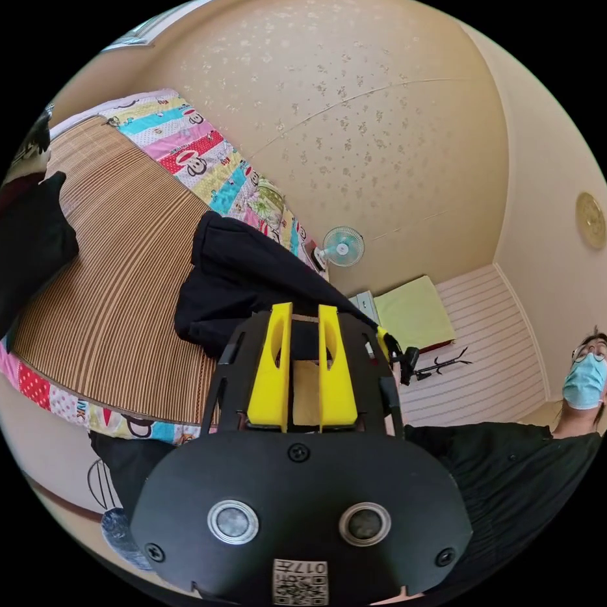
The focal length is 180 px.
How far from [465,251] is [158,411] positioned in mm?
2997

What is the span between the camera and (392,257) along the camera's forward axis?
6.404 ft

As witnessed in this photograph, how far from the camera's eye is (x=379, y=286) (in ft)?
7.82

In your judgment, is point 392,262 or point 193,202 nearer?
point 193,202

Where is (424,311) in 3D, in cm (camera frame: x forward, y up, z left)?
(200.0, -9.2, -151.4)

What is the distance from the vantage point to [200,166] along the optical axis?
2.246 ft

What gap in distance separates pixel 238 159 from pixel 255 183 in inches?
8.90

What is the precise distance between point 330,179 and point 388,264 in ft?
4.08

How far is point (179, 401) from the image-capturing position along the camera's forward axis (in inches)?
14.33

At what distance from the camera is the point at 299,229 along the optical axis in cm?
153.8

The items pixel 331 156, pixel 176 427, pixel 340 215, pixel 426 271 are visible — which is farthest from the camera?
pixel 426 271

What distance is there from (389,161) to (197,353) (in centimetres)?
172.9

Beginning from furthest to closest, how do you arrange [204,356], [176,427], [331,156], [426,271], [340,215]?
[426,271] > [340,215] > [331,156] > [204,356] > [176,427]

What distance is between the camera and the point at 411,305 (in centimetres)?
212.3

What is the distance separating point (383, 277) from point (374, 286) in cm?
21.1

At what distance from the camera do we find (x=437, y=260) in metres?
1.93

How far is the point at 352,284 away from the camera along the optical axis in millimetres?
2336

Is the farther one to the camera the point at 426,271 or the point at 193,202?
the point at 426,271

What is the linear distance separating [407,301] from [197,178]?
8.083ft

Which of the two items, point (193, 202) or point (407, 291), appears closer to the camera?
point (193, 202)

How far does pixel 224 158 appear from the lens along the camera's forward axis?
2.869ft

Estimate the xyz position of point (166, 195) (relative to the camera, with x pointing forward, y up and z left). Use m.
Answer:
(0.495, 0.401, 0.509)

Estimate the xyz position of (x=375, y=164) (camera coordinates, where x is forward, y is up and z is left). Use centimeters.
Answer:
(113.0, 110.3, -56.2)
